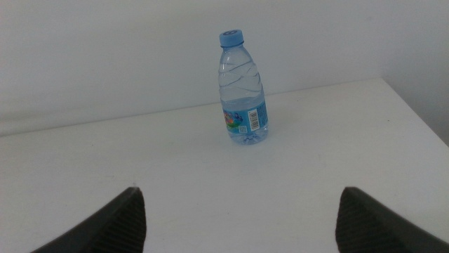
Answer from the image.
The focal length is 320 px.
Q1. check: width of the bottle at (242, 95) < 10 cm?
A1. yes

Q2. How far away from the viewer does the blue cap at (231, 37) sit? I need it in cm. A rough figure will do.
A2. The camera is 43 cm from the blue cap at (231, 37).

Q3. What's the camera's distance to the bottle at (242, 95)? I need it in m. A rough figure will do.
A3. I'd say 0.45 m.

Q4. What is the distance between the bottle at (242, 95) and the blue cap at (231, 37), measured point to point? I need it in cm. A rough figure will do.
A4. Somewhere around 8 cm.

